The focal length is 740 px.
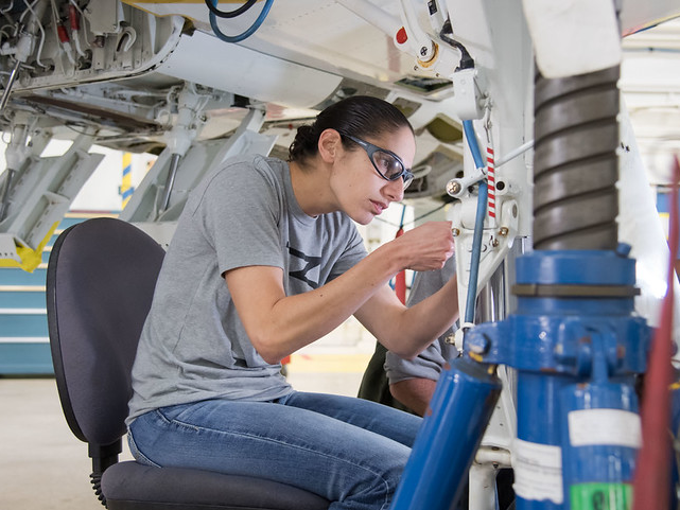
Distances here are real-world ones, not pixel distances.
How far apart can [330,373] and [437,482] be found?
6.30m

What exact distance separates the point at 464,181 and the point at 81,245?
0.80 m

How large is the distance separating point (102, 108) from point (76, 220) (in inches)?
111

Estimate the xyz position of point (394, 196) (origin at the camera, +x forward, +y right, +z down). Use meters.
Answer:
(1.47, 0.11, -0.11)

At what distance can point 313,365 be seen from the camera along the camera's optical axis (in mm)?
7640

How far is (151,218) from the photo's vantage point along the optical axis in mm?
3642

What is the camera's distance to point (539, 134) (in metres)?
0.66

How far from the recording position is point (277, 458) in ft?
3.75

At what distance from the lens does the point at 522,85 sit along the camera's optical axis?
3.95 ft

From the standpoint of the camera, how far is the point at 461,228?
44.1 inches

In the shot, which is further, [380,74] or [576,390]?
[380,74]

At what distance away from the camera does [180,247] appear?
4.57 ft

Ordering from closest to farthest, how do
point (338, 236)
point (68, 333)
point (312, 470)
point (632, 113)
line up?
point (312, 470) < point (68, 333) < point (338, 236) < point (632, 113)

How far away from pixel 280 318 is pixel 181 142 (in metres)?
2.75

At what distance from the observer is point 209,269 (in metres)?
1.37

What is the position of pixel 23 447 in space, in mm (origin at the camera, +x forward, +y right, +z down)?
(3800, -1641, 1003)

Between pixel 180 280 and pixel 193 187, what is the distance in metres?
2.33

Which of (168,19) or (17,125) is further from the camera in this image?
(17,125)

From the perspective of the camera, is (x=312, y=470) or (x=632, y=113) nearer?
(x=312, y=470)

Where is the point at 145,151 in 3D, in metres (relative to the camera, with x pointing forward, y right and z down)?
(5.03, -1.32, -0.71)

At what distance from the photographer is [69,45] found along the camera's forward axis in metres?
3.31

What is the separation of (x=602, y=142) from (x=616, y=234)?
8 cm

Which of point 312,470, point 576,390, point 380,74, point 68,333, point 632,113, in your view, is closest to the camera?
point 576,390
